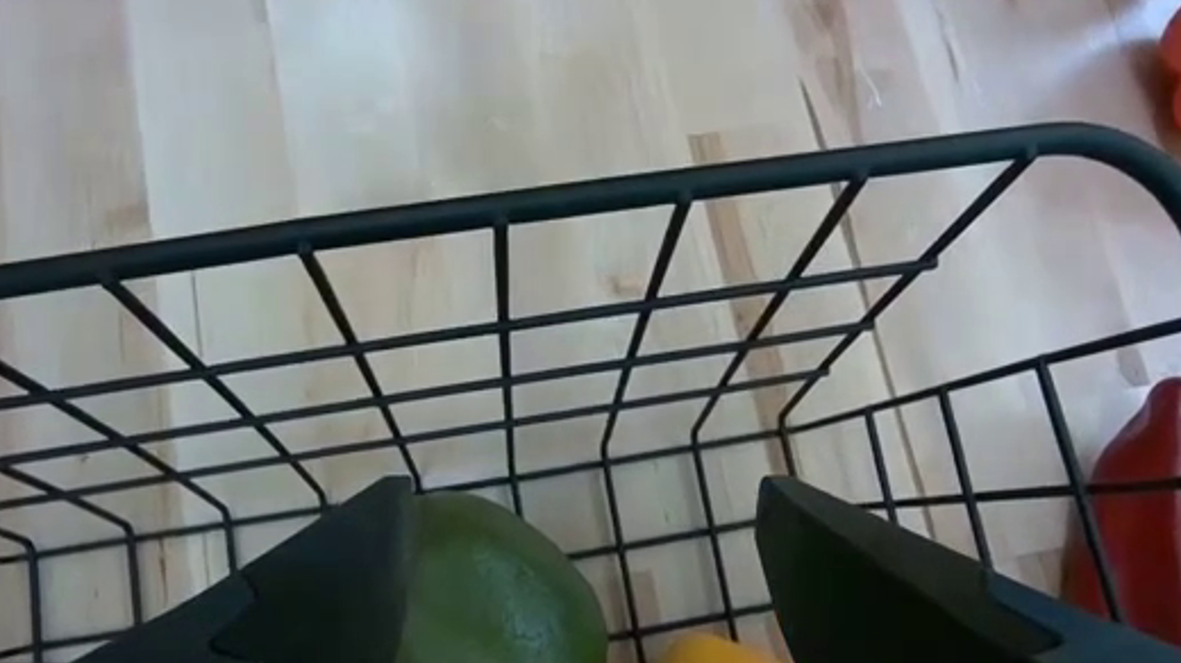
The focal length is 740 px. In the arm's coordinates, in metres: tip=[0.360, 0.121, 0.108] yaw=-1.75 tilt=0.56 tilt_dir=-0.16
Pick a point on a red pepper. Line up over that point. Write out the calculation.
Red pepper: pixel (1163, 521)
Where the gripper would land: (573, 527)
Offset right in the picture: about 0.162 m
Offset up in the picture: about 0.001 m
Picture right, in the arm's axes = (cos(yaw), sin(yaw)) = (cos(-1.75), sin(-1.75)) = (-0.178, -0.984)
Picture up, in the arm's axes = (-sin(yaw), cos(yaw)) = (0.984, -0.178)
Move = offset right * picture right + offset up * picture up = 0.162 * (-0.178, -0.984) + 0.001 * (0.984, -0.178) = (-0.028, -0.160) m
Goal = tip + move = (0.360, 0.121) + (-0.028, -0.160) = (0.332, -0.039) m
Length of the move = sqrt((-0.028)^2 + (-0.160)^2) = 0.162 m
Lined up to begin with (within 0.02 m)? 0.162 >= 0.02, so no
